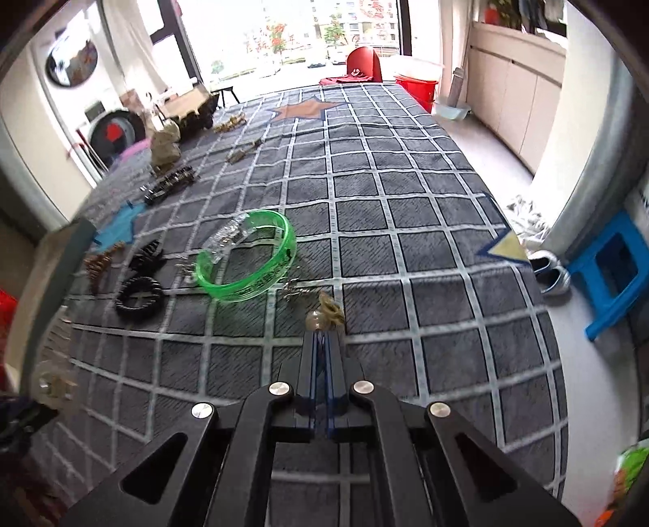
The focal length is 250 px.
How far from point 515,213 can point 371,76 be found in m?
1.210

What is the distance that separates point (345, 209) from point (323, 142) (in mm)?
127

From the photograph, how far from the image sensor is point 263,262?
0.178 m

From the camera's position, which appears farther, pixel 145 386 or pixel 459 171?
pixel 459 171

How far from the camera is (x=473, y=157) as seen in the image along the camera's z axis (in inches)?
43.98

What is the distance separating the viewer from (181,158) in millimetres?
327

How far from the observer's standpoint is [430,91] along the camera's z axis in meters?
1.255

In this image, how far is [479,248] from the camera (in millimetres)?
155

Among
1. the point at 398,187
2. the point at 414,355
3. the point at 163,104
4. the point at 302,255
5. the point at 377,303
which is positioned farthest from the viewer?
the point at 163,104

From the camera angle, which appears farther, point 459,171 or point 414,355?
point 459,171

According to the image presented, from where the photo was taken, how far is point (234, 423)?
0.061 meters

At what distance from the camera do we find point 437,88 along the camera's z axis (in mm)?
1287

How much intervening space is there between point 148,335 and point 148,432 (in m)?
0.075

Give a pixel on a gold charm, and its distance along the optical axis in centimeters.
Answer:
(327, 314), 14.0 centimeters

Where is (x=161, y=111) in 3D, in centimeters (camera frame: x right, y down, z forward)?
(-106.5, -113.3, 117.4)

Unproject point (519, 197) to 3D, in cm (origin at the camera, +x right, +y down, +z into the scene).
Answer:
(101.7, -40.3, 90.0)

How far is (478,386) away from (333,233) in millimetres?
142

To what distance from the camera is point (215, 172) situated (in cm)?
26.9

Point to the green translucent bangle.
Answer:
(248, 258)
